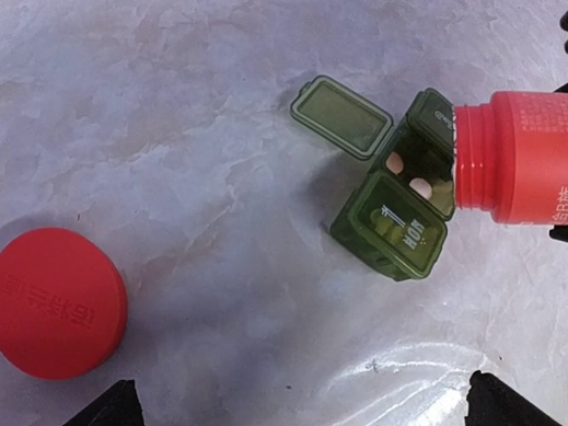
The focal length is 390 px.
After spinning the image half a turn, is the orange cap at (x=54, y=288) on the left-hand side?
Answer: No.
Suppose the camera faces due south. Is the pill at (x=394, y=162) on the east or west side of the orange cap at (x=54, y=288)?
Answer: West.
